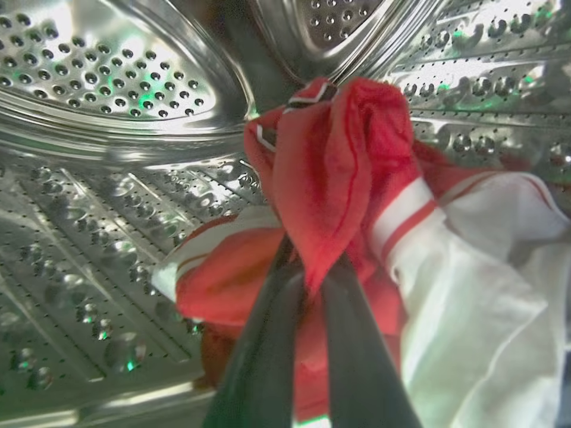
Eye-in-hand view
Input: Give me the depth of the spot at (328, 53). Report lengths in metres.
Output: 0.291 metres
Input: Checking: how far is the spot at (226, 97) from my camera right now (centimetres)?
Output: 31.3 centimetres
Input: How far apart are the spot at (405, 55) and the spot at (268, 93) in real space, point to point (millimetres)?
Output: 148 millimetres
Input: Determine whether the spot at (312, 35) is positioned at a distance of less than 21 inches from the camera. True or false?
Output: true
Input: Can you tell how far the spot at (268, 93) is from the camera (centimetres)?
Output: 32.1 centimetres
